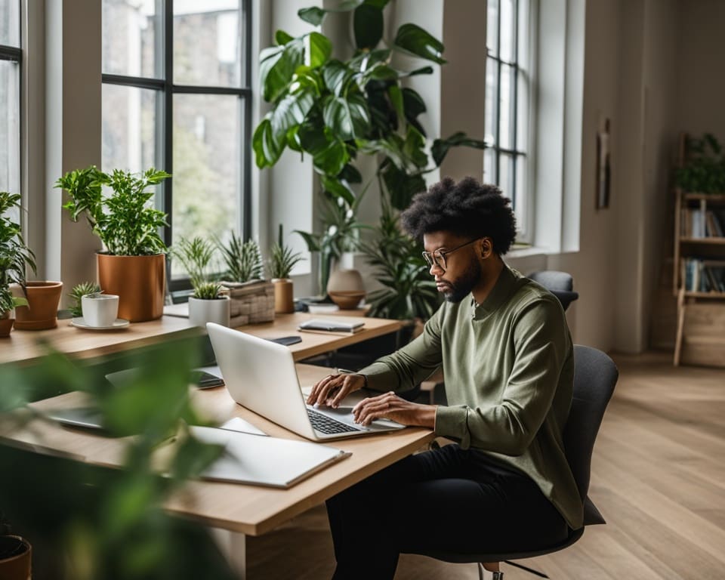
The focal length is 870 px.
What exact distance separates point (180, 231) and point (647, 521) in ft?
7.80

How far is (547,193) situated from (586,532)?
12.7 feet

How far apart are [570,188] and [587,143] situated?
400mm

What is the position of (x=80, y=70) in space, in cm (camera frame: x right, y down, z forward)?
(-99, -77, 304)

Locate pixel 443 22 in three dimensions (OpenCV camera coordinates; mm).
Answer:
(438, -1443, 4668)

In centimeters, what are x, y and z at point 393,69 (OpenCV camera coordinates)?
(14, -102, 400)

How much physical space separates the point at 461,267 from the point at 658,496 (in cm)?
218

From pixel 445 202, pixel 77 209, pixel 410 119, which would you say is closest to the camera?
pixel 445 202

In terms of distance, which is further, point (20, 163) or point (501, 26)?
point (501, 26)

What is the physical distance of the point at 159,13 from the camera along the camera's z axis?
12.2ft

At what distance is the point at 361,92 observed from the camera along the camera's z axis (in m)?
3.99

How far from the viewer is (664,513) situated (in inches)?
143

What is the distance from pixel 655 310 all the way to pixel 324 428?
6.63 meters

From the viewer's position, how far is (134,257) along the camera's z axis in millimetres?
2865

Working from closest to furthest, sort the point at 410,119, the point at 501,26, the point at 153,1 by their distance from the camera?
1. the point at 153,1
2. the point at 410,119
3. the point at 501,26

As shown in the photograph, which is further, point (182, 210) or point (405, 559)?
point (182, 210)

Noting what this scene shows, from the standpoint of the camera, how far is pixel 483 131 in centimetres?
524

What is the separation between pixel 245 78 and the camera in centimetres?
428

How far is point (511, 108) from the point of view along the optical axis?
6.59m

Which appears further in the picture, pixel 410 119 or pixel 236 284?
pixel 410 119

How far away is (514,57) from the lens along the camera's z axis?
6.59m

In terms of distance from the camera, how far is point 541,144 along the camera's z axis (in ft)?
22.5

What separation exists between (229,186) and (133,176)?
854 mm
